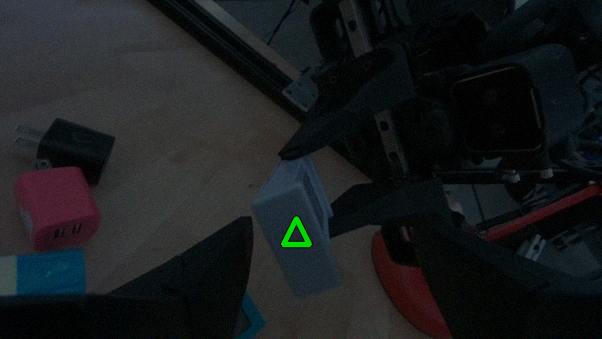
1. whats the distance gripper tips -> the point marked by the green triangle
2.2 cm
